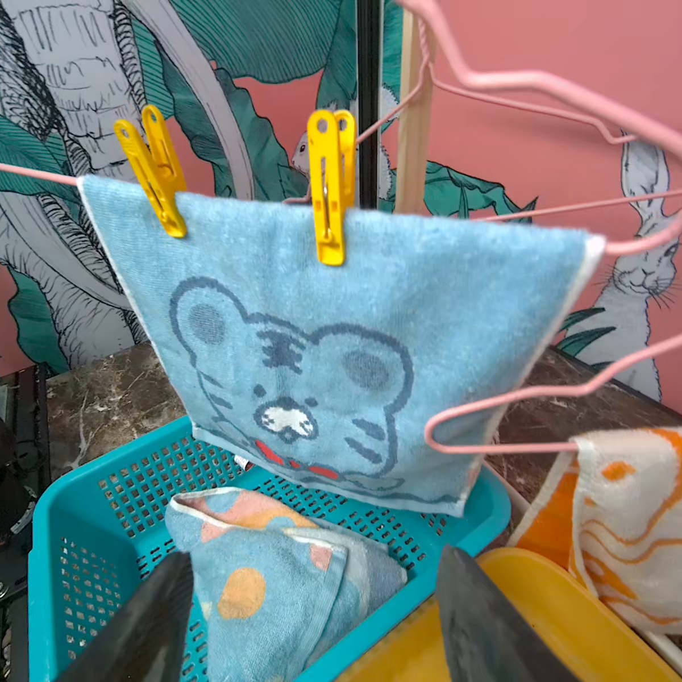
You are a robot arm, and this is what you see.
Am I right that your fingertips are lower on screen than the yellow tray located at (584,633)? no
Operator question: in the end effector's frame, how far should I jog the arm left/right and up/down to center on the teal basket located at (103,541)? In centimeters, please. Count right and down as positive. (-20.7, 24.1)
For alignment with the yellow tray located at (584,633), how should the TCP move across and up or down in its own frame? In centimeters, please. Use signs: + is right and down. (20.9, 22.1)
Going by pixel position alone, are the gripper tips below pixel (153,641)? no
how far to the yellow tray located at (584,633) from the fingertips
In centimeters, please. 32.3
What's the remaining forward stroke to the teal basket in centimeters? 19.8
